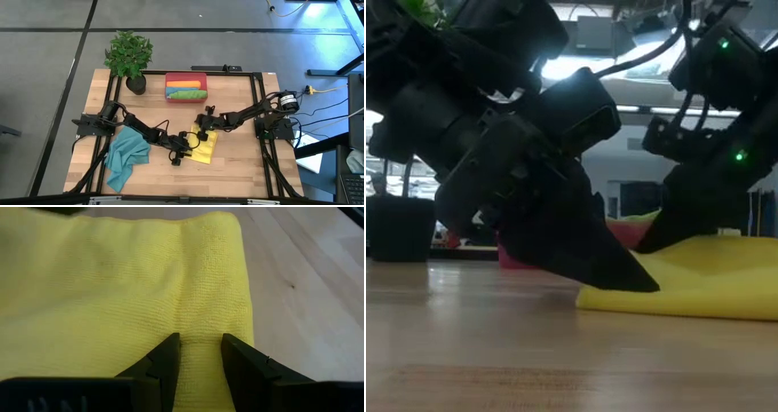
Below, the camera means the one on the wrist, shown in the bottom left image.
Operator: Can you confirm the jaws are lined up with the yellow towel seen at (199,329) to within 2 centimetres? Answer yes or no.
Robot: yes
